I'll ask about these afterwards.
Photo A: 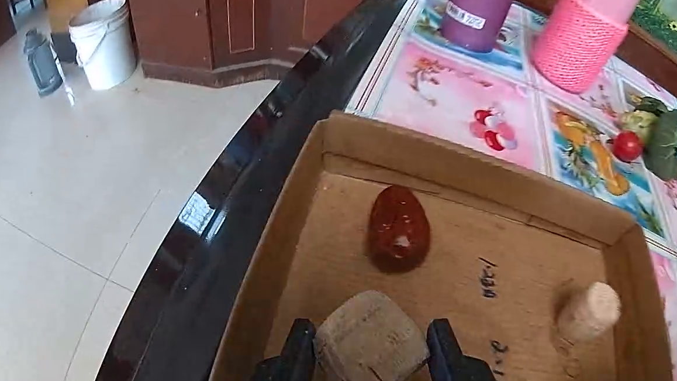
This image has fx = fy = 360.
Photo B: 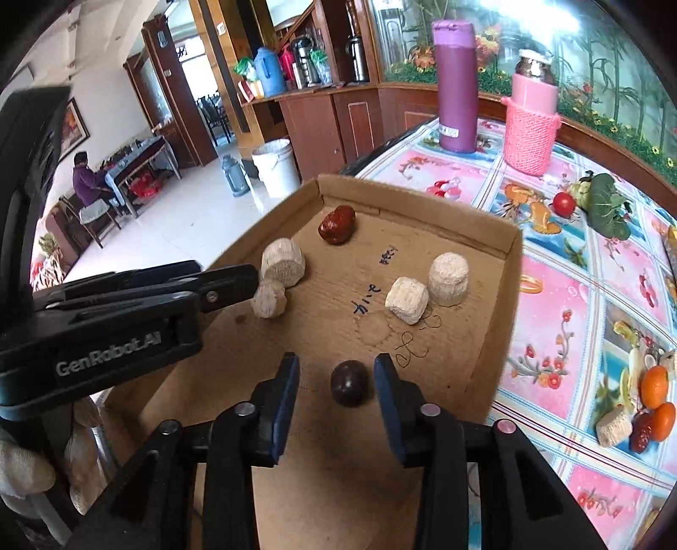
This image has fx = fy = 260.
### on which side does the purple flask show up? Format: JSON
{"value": "right"}

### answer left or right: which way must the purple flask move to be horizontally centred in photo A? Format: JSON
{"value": "left"}

